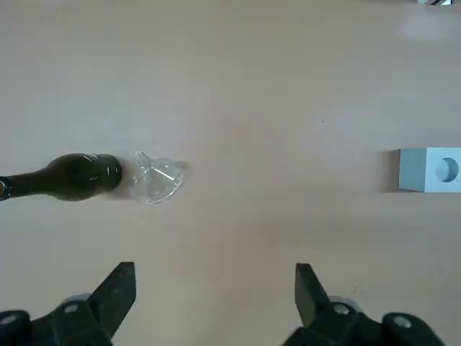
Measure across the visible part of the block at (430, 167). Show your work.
Actual size ≈ 9.0 cm
Edge pixels: (430, 147), (430, 192)
Apparent size = 192 - 147 = 45 px
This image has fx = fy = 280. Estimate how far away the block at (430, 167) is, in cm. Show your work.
Depth = focal length · actual size / apparent size = 280 · 9.0 / 45 = 56.0 cm
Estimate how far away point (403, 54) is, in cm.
61.5
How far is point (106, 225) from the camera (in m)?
0.623
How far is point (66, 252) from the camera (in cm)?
62.4
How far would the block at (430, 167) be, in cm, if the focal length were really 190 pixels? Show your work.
Depth = focal length · actual size / apparent size = 190 · 9.0 / 45 = 38.0 cm
